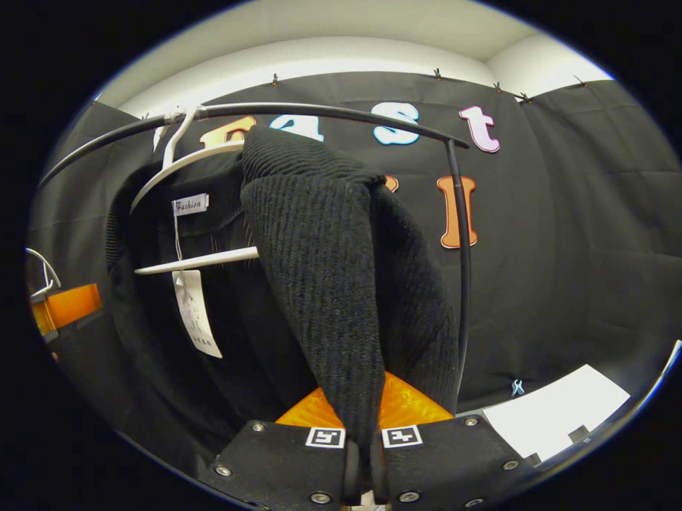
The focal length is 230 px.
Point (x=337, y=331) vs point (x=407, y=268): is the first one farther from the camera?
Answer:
No.
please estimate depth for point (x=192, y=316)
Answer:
Around 18.7 cm.
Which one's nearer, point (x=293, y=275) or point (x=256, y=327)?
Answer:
Looks like point (x=293, y=275).
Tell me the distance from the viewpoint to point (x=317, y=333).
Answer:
It's 8.6 cm away.
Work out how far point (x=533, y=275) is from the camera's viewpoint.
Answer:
About 81.8 cm.
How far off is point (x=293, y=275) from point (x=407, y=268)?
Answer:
Best guess: 6.7 cm.
